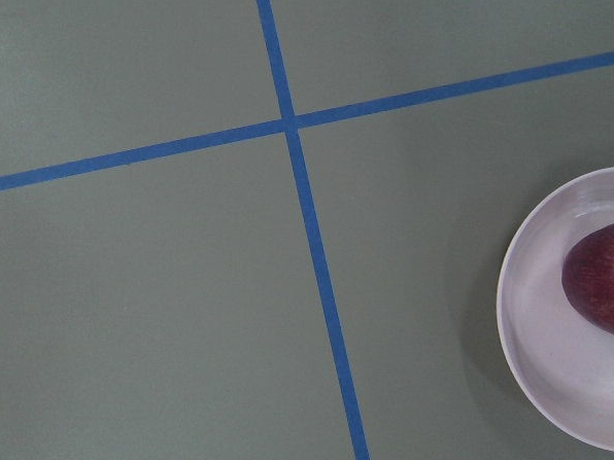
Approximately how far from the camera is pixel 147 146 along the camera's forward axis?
0.35m

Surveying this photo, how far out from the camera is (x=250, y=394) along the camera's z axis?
1.138 ft

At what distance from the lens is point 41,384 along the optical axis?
1.124 feet

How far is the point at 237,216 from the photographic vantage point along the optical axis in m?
0.35

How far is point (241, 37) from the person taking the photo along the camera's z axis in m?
0.36

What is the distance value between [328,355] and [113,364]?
0.509 feet

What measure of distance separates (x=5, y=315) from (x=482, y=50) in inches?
15.89

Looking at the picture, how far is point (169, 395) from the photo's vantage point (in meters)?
0.34

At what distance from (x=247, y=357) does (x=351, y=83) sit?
0.22 meters

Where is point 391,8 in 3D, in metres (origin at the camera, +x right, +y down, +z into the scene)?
(0.064, -0.168, 0.363)

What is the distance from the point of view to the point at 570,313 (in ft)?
1.15

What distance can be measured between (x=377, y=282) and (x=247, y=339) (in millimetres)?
104

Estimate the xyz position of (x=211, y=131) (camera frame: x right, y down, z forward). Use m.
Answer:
(-0.071, -0.073, 0.355)

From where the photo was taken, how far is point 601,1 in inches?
14.49

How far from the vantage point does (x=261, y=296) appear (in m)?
0.35

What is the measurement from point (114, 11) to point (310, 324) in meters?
0.28

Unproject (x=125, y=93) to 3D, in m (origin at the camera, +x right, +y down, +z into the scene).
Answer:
(-0.135, -0.101, 0.354)

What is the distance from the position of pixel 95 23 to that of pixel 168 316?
0.23 metres
